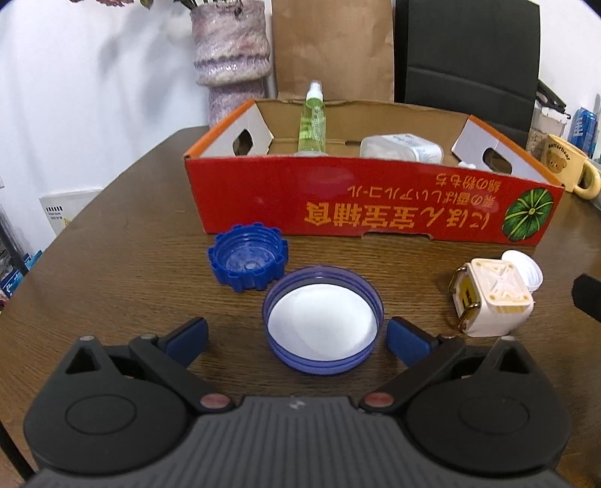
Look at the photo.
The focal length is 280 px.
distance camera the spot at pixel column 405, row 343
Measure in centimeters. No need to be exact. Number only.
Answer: 12
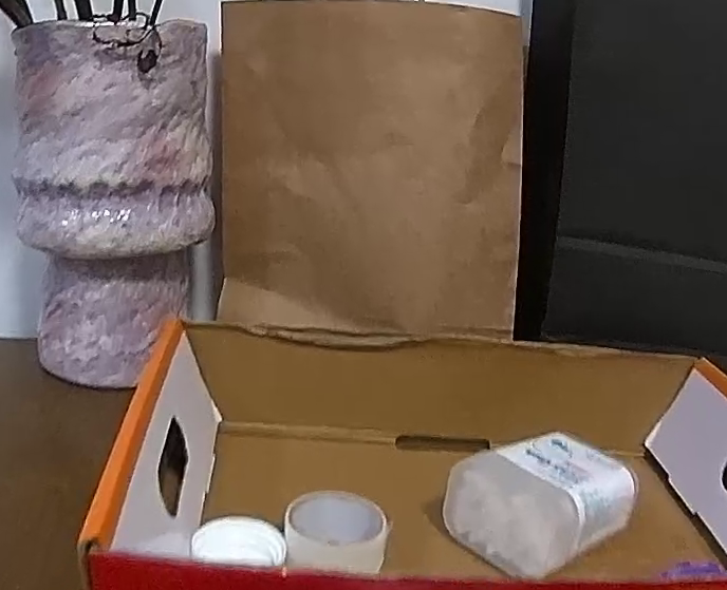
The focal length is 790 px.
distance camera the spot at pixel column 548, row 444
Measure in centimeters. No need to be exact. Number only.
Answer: 39
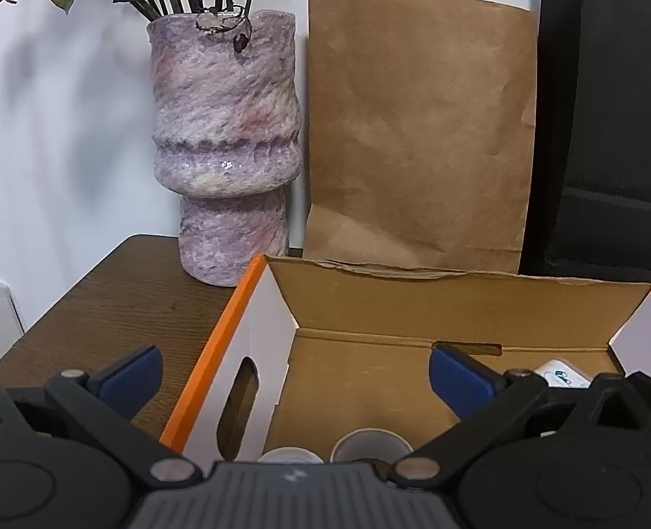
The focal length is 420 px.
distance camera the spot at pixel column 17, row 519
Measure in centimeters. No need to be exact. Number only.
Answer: 4
